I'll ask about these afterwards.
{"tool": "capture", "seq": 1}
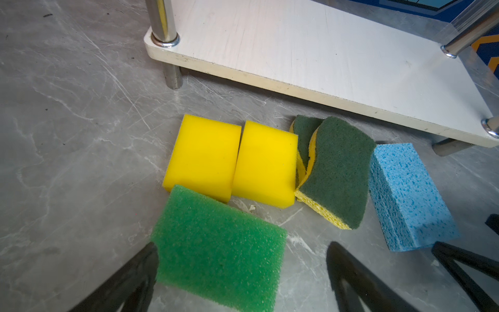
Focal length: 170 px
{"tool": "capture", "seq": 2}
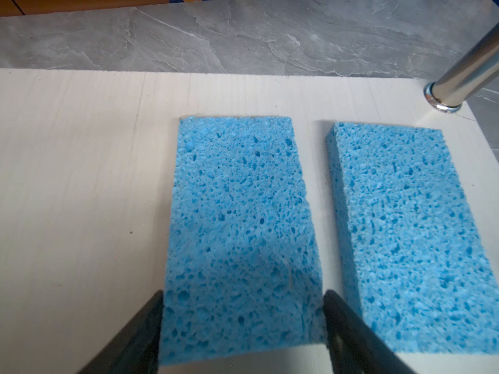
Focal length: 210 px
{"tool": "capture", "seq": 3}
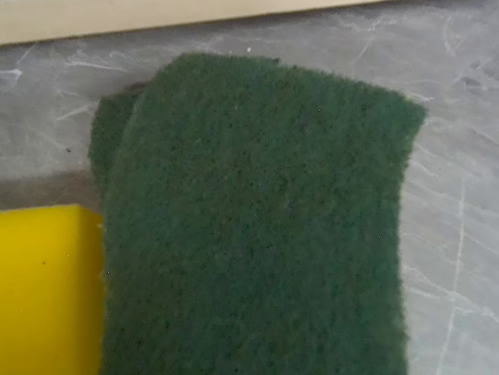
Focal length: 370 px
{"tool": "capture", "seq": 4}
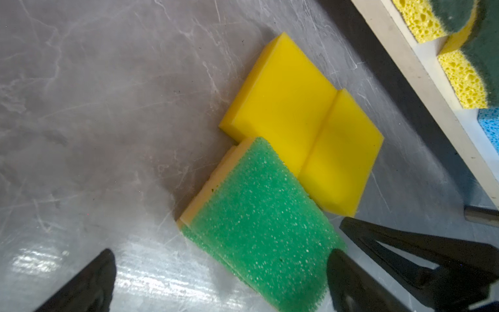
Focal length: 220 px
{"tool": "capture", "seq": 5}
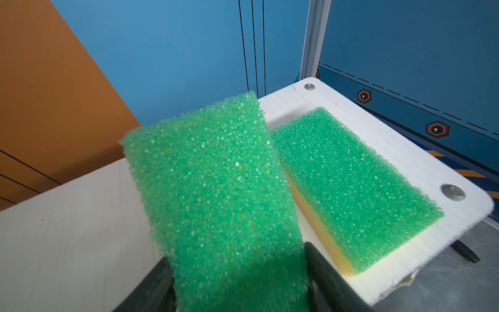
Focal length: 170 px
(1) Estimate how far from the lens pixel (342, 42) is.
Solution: The depth is 539 mm.
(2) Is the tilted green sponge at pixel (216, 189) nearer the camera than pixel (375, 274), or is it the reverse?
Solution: Pretty sure it's the tilted green sponge at pixel (216, 189).
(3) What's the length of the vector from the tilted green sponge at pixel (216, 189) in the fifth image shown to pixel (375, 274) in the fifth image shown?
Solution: It's about 112 mm.
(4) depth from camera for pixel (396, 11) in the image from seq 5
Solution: About 407 mm.
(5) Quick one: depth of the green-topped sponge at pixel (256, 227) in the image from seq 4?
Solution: Roughly 143 mm.
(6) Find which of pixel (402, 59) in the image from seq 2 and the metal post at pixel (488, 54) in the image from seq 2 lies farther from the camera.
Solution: Pixel (402, 59) in the image from seq 2 lies farther out.
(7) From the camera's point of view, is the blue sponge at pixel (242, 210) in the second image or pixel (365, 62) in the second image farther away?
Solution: Pixel (365, 62) in the second image, I'd say.
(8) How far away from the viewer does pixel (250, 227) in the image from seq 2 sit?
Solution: The camera is 111 mm from pixel (250, 227) in the image from seq 2.
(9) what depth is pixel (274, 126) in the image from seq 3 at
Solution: Looks like 88 mm.
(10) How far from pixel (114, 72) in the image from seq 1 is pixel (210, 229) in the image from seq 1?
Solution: Close to 245 mm.
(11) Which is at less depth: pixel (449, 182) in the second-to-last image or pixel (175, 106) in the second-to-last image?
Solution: Looks like pixel (175, 106) in the second-to-last image.
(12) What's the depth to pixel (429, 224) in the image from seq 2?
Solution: It's roughly 122 mm from the lens.
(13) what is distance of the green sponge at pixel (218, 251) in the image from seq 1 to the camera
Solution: It's 147 mm away.
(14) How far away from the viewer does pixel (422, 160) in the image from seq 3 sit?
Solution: About 152 mm.
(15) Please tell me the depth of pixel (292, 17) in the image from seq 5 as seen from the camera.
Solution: About 515 mm.
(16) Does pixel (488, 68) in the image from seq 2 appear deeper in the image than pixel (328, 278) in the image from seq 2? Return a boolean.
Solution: true
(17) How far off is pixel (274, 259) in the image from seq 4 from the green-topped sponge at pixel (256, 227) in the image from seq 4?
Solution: roughly 26 mm
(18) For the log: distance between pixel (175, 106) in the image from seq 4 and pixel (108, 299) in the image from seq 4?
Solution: Around 111 mm, point to point.
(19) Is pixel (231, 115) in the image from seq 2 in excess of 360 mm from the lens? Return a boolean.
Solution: false
